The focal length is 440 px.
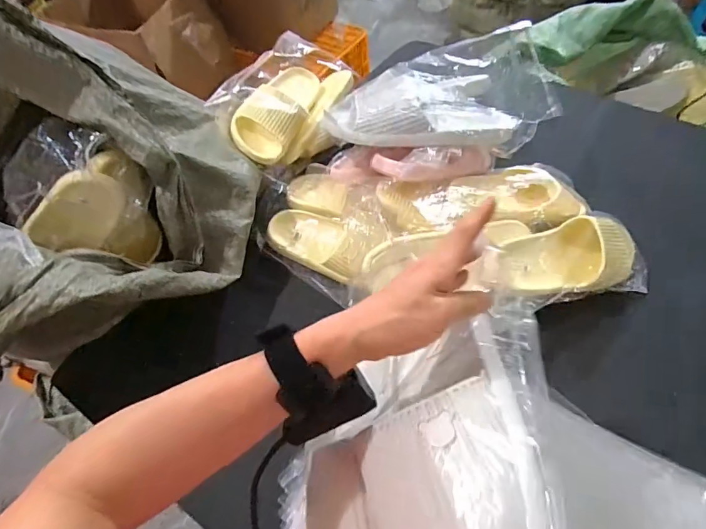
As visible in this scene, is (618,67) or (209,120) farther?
(618,67)

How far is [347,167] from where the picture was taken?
704 mm

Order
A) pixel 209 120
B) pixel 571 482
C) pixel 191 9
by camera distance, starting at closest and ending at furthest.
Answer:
pixel 571 482, pixel 209 120, pixel 191 9

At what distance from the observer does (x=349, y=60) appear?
175.0 cm

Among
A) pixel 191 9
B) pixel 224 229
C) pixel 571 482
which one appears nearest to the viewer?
pixel 571 482

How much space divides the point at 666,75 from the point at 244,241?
1.34 m

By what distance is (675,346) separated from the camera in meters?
0.62

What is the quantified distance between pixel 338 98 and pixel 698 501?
0.75m

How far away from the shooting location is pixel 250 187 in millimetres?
637

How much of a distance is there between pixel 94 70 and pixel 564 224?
624 millimetres

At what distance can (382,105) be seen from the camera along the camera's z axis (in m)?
0.61

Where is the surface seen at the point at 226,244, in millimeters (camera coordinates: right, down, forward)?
(-175, -27, 605)

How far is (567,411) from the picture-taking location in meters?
0.51

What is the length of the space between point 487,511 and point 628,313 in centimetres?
51.3

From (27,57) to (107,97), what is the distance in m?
0.09

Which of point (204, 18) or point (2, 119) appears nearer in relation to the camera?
point (2, 119)

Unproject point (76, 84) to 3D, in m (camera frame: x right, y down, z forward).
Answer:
(-0.321, -0.209, 0.507)

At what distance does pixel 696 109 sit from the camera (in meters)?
1.21

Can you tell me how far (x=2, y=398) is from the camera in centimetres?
142.7

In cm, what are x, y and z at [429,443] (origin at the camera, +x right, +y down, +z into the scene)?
(4.8, 11.2, 27.3)

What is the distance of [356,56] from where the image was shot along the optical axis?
5.837 feet

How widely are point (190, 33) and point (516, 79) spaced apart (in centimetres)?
103.5

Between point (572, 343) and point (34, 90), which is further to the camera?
point (572, 343)
